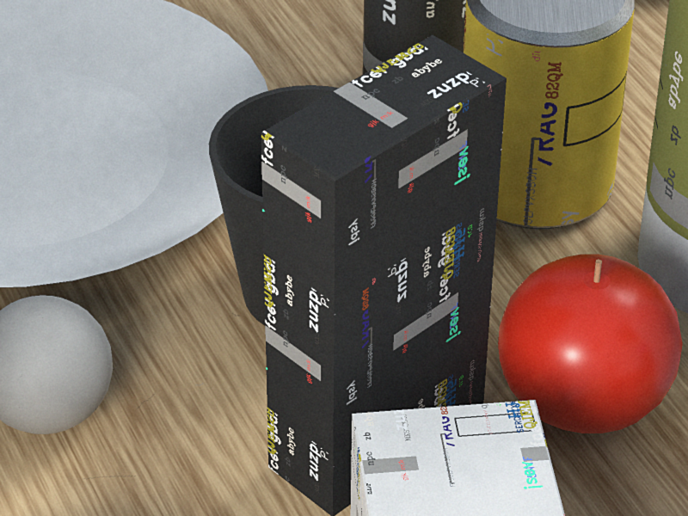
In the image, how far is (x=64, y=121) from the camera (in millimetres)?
1052

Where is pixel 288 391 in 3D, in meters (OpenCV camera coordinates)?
(-0.022, 0.052, 0.842)

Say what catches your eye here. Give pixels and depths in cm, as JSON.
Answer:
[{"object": "box", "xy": [377, 255], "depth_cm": 79.3}, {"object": "can", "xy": [555, 101], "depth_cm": 94.7}]

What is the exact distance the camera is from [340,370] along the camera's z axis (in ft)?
2.669

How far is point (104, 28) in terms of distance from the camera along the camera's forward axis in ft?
3.588

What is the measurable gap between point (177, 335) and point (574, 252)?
0.186 m

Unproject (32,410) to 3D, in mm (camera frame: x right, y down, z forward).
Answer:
(-125, 61, 866)

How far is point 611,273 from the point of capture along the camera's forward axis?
0.873 metres

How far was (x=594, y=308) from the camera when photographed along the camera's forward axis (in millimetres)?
859

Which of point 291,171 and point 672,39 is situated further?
point 672,39

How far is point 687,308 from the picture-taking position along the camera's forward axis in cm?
95.5

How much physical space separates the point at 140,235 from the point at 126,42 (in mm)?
151

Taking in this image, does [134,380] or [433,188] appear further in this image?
[134,380]

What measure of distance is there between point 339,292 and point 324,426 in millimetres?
71

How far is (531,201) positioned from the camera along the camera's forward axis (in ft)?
3.230

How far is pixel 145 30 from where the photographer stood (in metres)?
1.089

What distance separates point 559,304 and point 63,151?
287mm

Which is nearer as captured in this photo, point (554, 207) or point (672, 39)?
point (672, 39)
